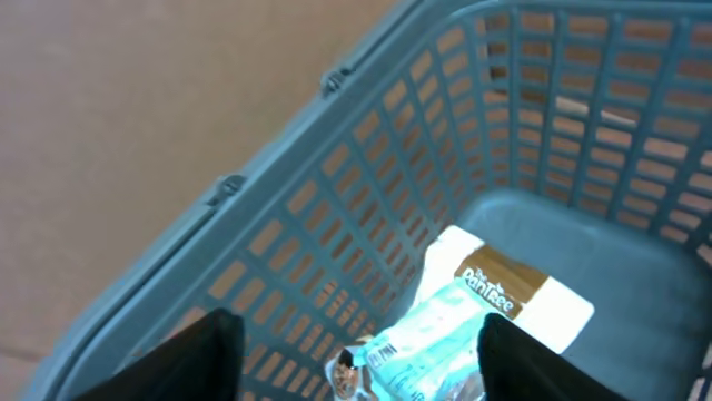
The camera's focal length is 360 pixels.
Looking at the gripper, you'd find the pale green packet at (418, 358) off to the right in this shot.
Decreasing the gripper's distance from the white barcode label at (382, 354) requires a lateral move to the right.
